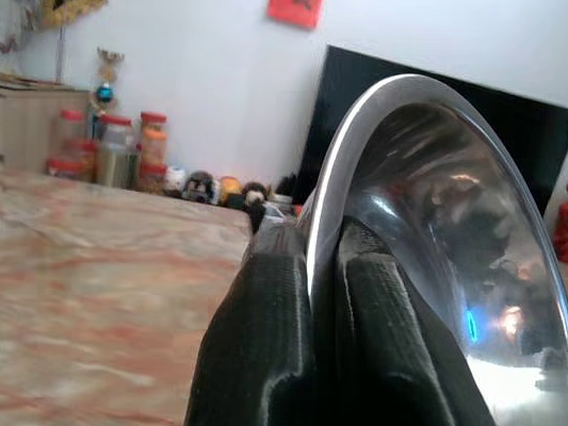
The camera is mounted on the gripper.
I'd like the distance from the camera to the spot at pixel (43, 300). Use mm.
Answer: 498
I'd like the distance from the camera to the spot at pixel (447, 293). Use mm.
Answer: 202
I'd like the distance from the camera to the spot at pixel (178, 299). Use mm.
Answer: 574
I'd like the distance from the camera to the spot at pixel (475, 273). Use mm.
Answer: 208
